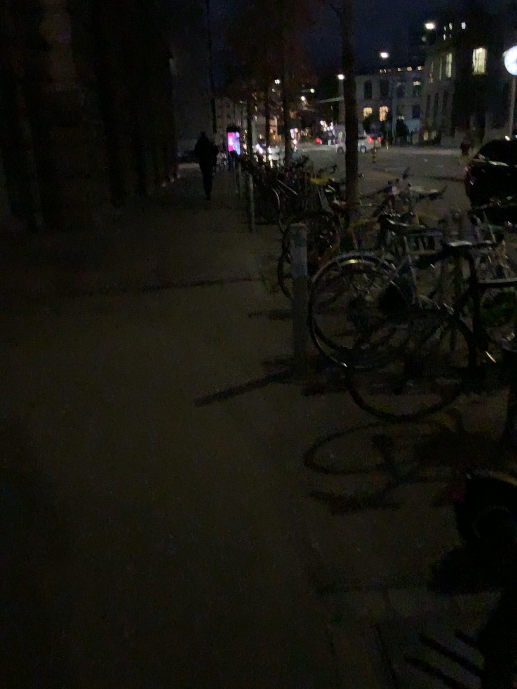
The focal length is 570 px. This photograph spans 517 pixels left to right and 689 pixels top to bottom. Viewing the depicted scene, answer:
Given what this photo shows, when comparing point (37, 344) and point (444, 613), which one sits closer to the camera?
point (444, 613)

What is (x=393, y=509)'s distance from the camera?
231 centimetres

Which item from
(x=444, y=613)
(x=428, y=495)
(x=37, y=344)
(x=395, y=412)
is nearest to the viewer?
(x=444, y=613)

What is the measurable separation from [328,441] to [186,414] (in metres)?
0.82

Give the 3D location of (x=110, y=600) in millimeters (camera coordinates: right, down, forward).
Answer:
(-481, 863, 1867)

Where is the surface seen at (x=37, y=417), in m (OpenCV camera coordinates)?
(-1.21, 0.44, 3.14)

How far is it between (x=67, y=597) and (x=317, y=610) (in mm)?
822

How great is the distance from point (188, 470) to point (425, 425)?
4.12 feet

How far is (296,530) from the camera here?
7.19ft

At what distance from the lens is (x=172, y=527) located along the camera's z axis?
7.29ft

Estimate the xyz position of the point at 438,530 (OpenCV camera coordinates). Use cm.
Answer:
(69, 74, 217)

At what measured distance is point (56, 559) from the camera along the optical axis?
205 centimetres

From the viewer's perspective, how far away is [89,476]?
2.57 meters

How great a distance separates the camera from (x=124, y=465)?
8.69 feet

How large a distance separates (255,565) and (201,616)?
28 centimetres

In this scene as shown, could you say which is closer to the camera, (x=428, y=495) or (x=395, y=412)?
(x=428, y=495)

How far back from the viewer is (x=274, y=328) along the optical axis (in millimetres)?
4562

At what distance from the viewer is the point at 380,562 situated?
202cm

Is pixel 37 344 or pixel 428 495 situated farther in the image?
pixel 37 344

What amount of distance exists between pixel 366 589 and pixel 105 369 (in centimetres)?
240

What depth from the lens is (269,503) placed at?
236 centimetres

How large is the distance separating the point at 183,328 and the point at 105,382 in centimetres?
112

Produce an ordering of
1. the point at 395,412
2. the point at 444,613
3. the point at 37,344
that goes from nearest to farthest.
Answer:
the point at 444,613 < the point at 395,412 < the point at 37,344
